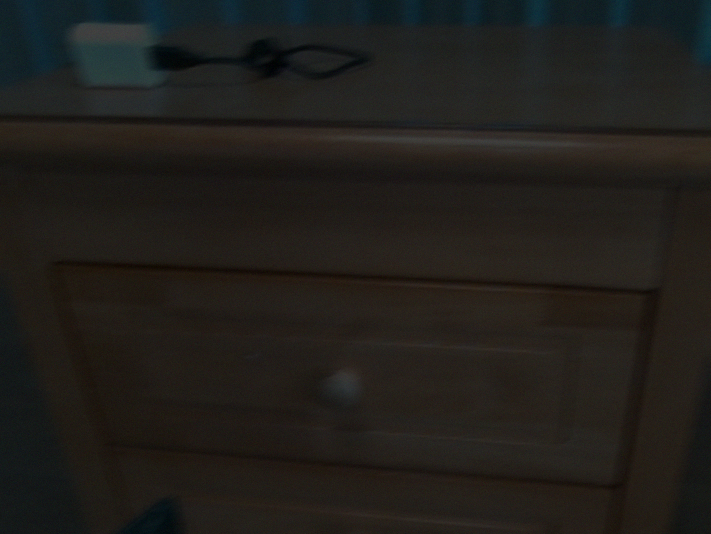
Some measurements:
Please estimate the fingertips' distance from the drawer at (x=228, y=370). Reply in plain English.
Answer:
The gap from the gripper tips to the drawer at (x=228, y=370) is around 0.418m.
